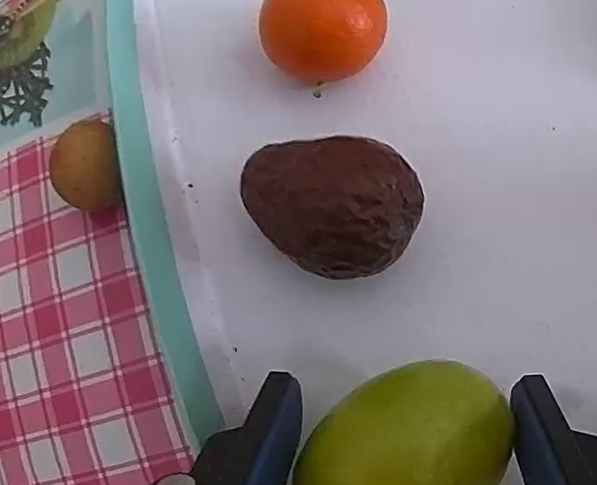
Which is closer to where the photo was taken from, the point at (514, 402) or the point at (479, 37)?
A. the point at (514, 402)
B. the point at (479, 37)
A

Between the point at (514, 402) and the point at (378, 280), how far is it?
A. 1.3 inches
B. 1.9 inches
B

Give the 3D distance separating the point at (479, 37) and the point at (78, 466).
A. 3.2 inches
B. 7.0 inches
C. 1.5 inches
B

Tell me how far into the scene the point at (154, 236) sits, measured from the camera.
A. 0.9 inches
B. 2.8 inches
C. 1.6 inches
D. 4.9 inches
D

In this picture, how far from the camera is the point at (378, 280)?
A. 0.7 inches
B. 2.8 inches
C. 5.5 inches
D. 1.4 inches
C

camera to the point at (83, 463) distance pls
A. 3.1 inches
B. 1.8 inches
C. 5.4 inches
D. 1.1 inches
C

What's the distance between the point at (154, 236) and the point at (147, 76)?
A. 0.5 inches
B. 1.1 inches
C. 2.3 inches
C

